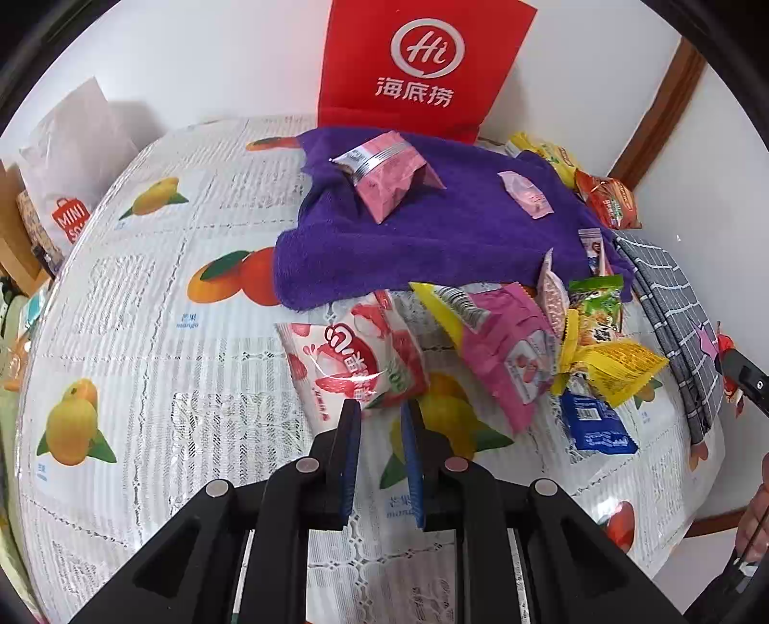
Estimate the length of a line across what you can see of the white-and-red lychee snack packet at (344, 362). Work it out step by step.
True size ≈ 7.2 cm
Edges: (292, 380), (415, 340)
Size in the image = √((415 − 292)² + (380 − 340)²) = 129 px
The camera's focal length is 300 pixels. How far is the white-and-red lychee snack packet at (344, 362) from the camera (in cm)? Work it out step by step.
Depth = focal length × true size ÷ size in the image = 300 × 7.2 ÷ 129 = 16.7 cm
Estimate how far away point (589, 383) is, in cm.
16.2
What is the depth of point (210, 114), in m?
0.316
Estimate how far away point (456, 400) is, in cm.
17.3
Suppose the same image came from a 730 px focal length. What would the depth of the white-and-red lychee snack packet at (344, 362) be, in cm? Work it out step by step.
Depth = focal length × true size ÷ size in the image = 730 × 7.2 ÷ 129 = 40.7 cm
